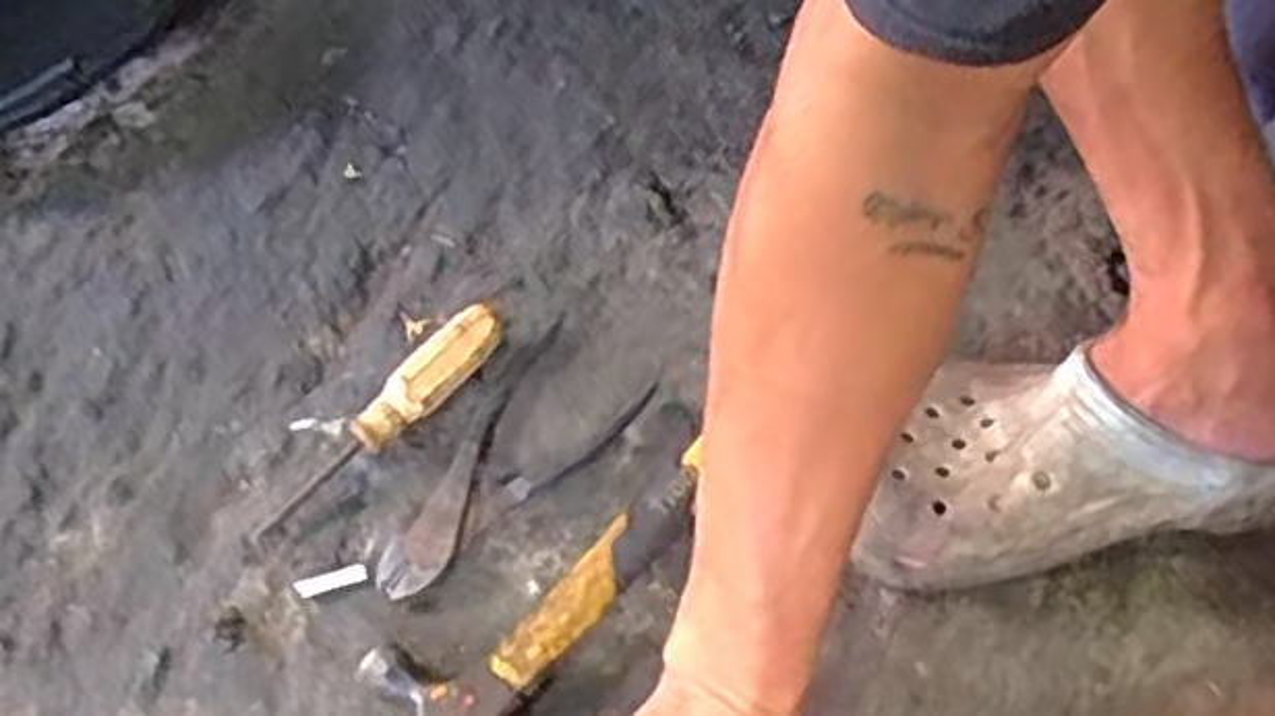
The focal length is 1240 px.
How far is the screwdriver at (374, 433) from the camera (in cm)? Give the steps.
Opposite edges: (491, 306), (254, 543)
Physical size across the line of sight ≈ 16.9 cm
Size in pixels = √((491 − 254)² + (543 − 306)²) = 335 px
Distance from the camera = focal length × physical size / size in pixels = 1240 × 16.9 / 335 = 62.6 cm
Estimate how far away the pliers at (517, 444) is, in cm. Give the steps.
Opposite edges: (371, 572), (643, 333)
Physical size across the line of sight ≈ 18.4 cm
Size in pixels = √((643 − 371)² + (572 − 333)²) = 362 px
Distance from the camera = focal length × physical size / size in pixels = 1240 × 18.4 / 362 = 63.0 cm
